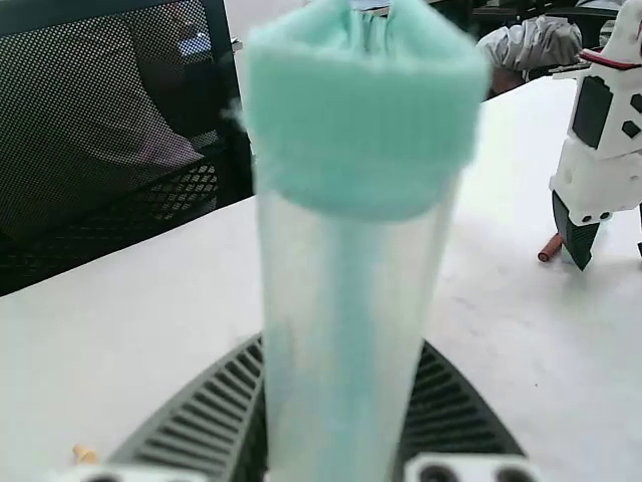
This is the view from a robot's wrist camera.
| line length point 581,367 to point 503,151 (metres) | 0.291 |
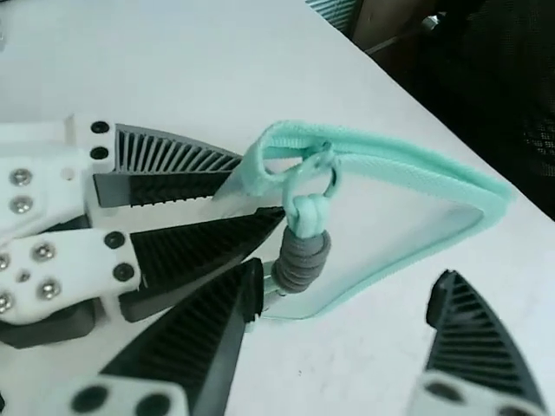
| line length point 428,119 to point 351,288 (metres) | 0.262 |
